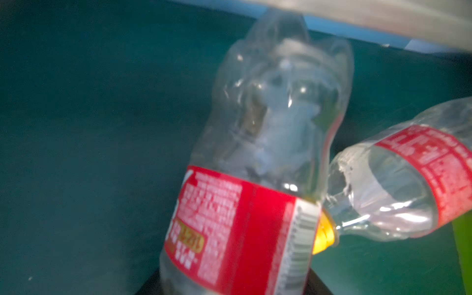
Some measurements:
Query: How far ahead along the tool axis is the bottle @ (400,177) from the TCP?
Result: About 1.2 cm.
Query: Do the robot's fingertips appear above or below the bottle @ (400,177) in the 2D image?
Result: Below.
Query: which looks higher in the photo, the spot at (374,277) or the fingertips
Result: The fingertips.
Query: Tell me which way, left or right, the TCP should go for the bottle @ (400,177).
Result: Right.
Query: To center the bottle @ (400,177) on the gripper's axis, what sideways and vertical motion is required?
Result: Right by 9.1 cm; up by 3.8 cm.
